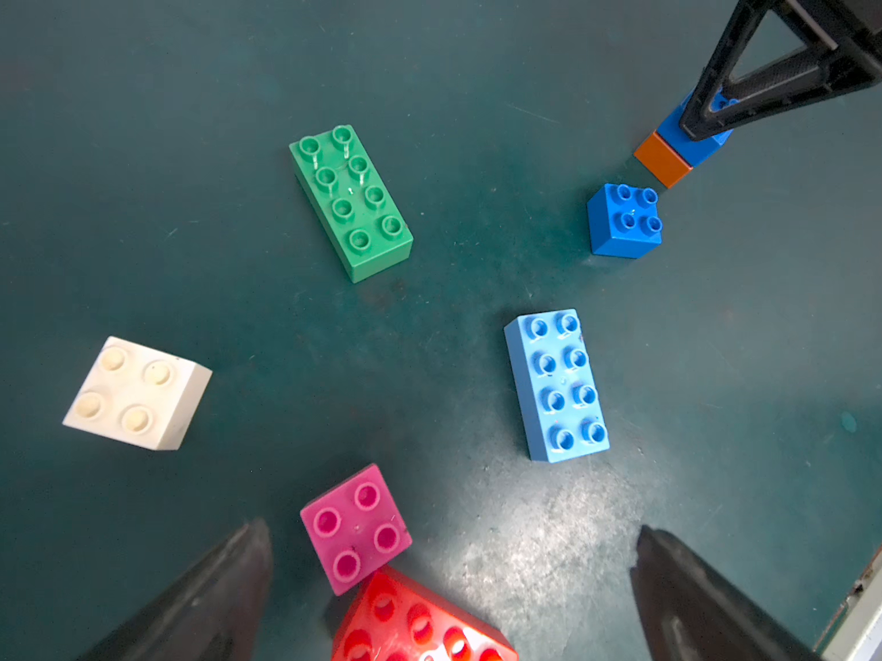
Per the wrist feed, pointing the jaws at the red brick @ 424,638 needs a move down.
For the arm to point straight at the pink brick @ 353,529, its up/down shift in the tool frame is 0.036m down.
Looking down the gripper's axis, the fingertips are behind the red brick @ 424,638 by 0.014m.
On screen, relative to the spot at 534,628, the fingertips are higher.
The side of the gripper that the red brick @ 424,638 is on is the left.
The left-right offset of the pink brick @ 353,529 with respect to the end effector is 0.037m left.
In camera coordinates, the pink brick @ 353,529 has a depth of 0.142m.
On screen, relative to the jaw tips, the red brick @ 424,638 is lower.
